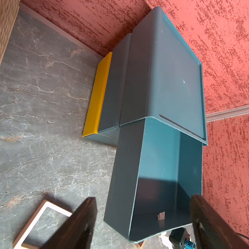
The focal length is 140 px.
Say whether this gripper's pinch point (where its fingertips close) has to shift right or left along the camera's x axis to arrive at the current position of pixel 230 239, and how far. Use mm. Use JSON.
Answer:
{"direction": "right", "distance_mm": 31}

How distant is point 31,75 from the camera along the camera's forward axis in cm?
31.6

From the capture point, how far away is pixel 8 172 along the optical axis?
10.60 inches

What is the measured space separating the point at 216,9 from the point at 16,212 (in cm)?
53.2

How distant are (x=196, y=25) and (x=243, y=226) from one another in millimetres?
762

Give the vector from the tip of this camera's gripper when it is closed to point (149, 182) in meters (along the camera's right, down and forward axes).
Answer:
(0.035, 0.052, 0.165)

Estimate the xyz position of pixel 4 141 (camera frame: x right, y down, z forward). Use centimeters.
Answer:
(-20.4, 2.7, 27.4)

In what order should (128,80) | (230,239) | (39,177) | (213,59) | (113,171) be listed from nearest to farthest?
(230,239) < (113,171) < (128,80) < (39,177) < (213,59)

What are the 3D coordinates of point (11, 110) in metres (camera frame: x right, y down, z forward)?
(-0.203, -0.024, 0.287)

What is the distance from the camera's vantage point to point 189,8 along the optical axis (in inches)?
11.26

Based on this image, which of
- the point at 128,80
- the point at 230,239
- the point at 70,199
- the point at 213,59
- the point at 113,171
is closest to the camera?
the point at 230,239

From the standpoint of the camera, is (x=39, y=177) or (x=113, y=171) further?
(x=39, y=177)

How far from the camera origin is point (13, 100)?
29.1cm

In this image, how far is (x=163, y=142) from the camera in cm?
29.7

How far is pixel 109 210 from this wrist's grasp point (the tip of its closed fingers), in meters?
0.121

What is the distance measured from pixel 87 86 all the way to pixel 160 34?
228mm

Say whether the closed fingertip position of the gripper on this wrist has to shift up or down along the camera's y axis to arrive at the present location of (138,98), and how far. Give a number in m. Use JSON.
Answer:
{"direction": "up", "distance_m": 0.087}

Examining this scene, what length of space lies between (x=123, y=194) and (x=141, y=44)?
9.06 inches

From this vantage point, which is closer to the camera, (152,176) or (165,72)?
(165,72)

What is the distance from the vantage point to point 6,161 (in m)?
0.270

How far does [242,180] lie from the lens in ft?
1.894

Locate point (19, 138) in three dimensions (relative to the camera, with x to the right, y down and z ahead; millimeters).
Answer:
(-190, 23, 286)

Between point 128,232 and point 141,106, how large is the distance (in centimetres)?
14.3

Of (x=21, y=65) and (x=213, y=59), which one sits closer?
(x=21, y=65)

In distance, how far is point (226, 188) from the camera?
2.037 feet

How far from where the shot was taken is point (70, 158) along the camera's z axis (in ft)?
1.087

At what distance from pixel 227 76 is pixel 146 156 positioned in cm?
43.9
